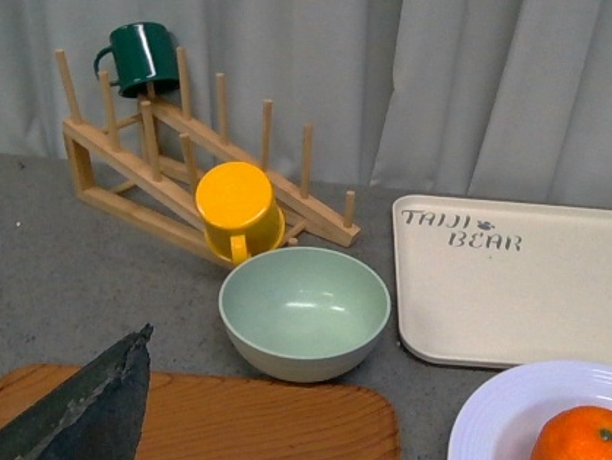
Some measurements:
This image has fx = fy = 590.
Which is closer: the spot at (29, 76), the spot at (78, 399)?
The spot at (78, 399).
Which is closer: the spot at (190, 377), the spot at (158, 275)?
The spot at (190, 377).
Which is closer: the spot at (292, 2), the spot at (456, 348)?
The spot at (456, 348).
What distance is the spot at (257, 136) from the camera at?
Approximately 734 millimetres.
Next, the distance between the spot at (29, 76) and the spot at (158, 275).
Approximately 362 millimetres.
